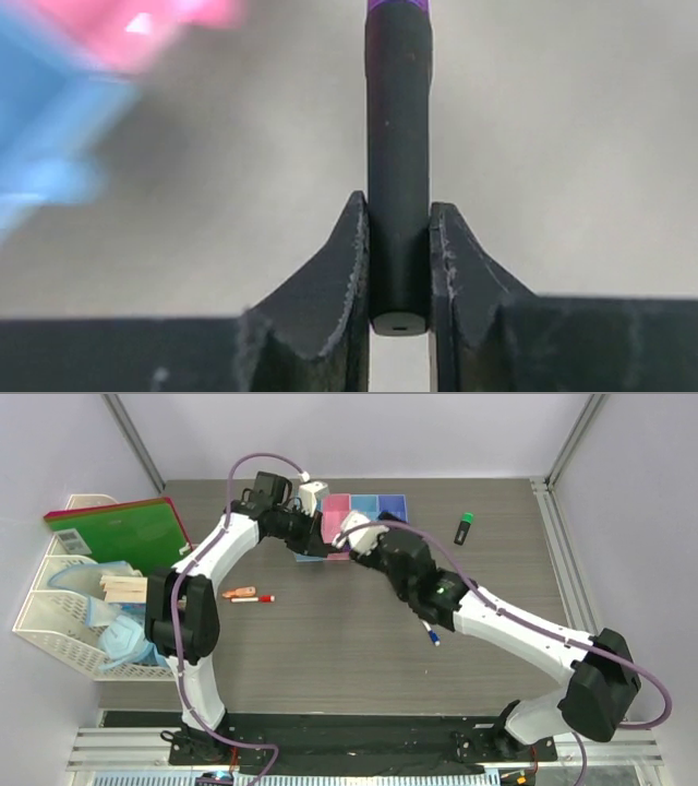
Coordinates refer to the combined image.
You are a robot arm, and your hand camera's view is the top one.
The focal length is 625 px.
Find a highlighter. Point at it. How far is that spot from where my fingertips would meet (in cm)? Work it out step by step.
Where the fingertips would meet: at (405, 206), depth ≈ 14.9 cm
Highlighter: at (398, 111), depth ≈ 13.2 cm
Ahead = object depth - fingertip depth = 13.2 - 14.9 = -1.7 cm
Right of the fingertips ≈ -0.1 cm
Down from the fingertips ≈ -2.2 cm
Straight-line distance = sqrt(ahead^2 + right^2 + down^2) = sqrt((-1.7)^2 + (-0.1)^2 + (-2.2)^2) = 2.8 cm
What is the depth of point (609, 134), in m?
0.332
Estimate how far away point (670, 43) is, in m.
0.344
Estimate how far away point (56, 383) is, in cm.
3.2
